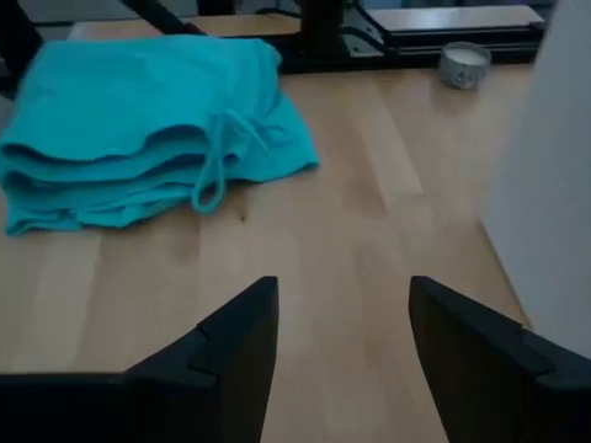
- Now find how far the turquoise garment located at x=144, y=128 is from point x=443, y=212.
Options: 487 millimetres | 283 millimetres
- 283 millimetres
- From where the camera is, is point x=369, y=212 the more distant one compared to point x=371, y=311?
Options: No | Yes
- Yes
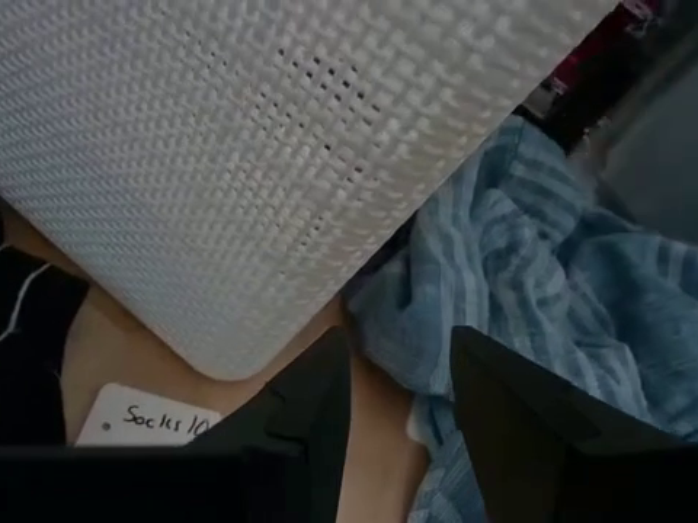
- Now find how far the paper label located at x=147, y=422 is from point x=295, y=400.
Options: 67 millimetres | 142 millimetres | 32 millimetres
- 142 millimetres
- From where the camera is, is point x=87, y=403 the more distant one compared to point x=438, y=391?
Options: Yes | No
- No
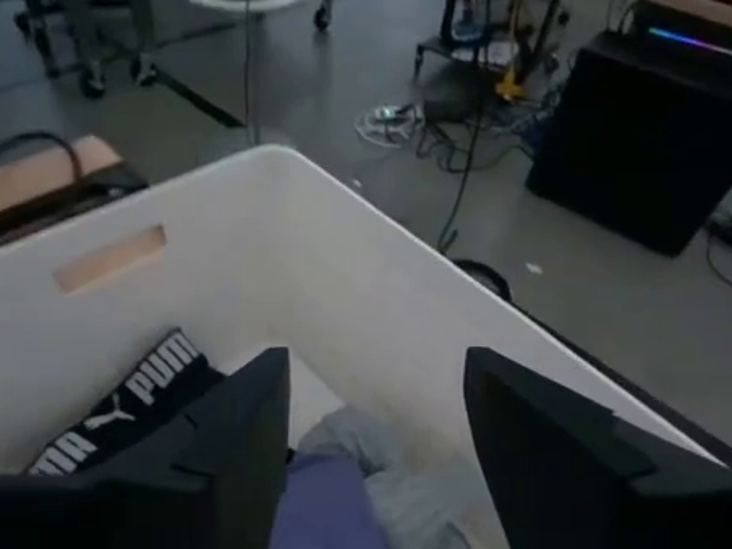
- Now find how far the plain grey garment located at x=436, y=510 is from point x=387, y=462.
Options: 56 millimetres | 93 millimetres
- 56 millimetres
- From where the camera is, is point x=135, y=227 the more distant one compared to point x=556, y=468?
Options: No | Yes
- Yes
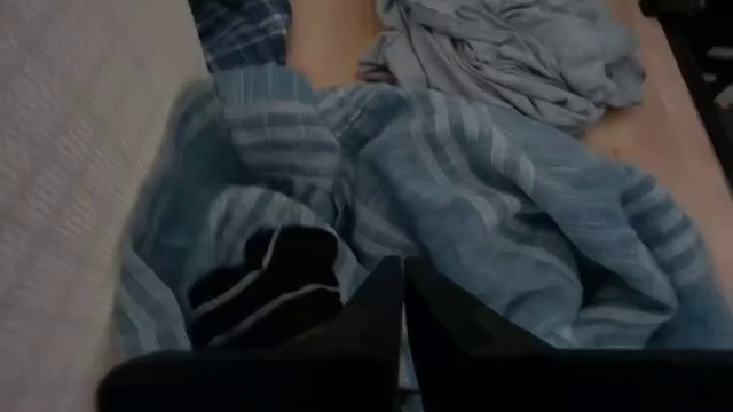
- Now find how far the small dark striped sock located at x=269, y=292 is from point x=88, y=383.
Options: 59 millimetres | 97 millimetres | 159 millimetres | 261 millimetres
- 97 millimetres
- From where the camera is, is point x=394, y=47 the more distant one compared to point x=531, y=270?
Options: No | Yes
- Yes
